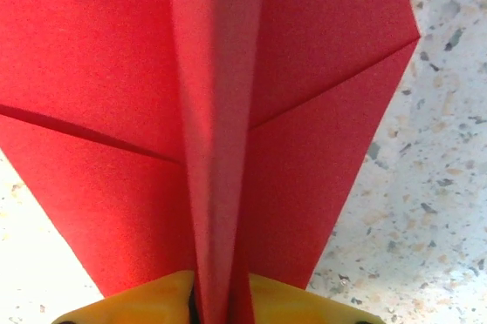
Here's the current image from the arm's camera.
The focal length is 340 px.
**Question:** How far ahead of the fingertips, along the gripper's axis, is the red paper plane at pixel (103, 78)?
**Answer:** 0.9 centimeters

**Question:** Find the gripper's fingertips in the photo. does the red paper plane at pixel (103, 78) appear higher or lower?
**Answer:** higher

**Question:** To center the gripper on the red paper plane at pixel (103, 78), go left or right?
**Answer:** left

